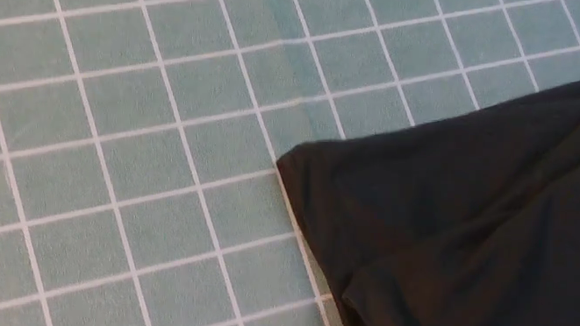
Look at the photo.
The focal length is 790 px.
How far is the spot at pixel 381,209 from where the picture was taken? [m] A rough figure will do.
About 0.46 m
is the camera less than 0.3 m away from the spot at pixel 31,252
No
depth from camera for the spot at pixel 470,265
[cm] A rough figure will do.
About 44 cm
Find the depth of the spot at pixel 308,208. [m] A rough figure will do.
About 0.44 m
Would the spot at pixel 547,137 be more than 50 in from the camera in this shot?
No
